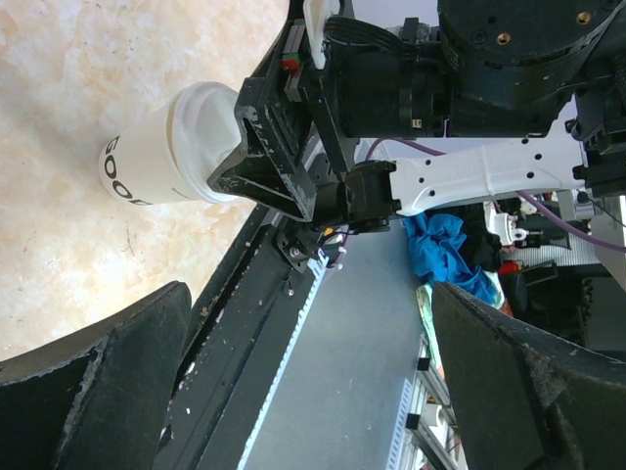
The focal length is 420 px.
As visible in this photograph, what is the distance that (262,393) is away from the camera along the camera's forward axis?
49.1cm

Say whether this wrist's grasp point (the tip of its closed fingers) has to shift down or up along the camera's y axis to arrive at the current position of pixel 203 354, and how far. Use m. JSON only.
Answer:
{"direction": "down", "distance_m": 0.104}

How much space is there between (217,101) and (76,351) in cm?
26.2

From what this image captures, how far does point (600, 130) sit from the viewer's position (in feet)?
0.640

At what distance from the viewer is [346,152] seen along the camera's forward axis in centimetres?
24.7

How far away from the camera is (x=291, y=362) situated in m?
0.542

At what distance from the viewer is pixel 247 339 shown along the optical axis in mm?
486

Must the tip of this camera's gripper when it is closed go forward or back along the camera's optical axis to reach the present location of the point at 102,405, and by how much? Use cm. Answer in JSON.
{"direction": "back", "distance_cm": 6.3}

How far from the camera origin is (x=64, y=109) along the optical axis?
1.121 feet

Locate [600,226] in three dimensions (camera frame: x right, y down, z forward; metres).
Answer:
(0.653, -0.019, 0.958)

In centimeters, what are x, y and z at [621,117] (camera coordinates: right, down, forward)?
(13.8, -5.2, 18.8)

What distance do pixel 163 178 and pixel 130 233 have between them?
3.84 inches

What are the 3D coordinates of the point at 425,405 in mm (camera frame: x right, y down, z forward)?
(240, 362, 895)

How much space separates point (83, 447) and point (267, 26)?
24.14 inches

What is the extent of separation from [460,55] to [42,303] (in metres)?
0.323

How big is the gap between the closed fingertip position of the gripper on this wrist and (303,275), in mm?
438

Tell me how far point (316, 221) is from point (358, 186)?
0.089 m

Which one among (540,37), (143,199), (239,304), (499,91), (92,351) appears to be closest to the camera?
(92,351)

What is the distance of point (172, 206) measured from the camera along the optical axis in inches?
16.64

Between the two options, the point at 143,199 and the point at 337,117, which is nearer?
the point at 337,117

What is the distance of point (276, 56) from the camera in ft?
0.639

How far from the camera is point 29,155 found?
0.316 m

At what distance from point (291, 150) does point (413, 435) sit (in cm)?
76.1

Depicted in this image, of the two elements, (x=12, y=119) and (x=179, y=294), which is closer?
(x=179, y=294)

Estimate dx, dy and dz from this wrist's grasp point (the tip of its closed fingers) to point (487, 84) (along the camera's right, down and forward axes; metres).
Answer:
(0.067, -0.076, 0.009)

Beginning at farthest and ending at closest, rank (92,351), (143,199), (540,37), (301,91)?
(143,199), (301,91), (540,37), (92,351)

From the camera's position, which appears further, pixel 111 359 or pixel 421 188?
pixel 421 188
